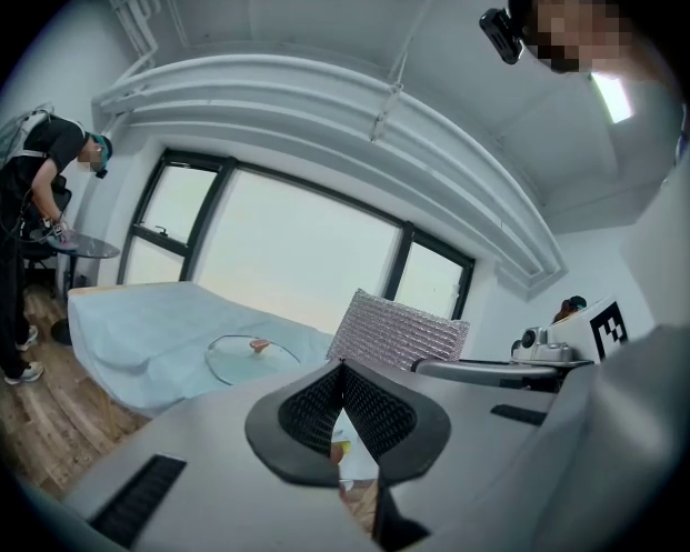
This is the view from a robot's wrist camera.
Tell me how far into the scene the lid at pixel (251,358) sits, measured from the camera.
It's 46.4 cm away.

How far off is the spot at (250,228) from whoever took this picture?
Roughly 126.0 cm from the viewpoint.

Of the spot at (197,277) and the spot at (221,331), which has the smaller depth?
Going with the spot at (221,331).

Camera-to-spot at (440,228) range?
Looks like 129.4 cm.

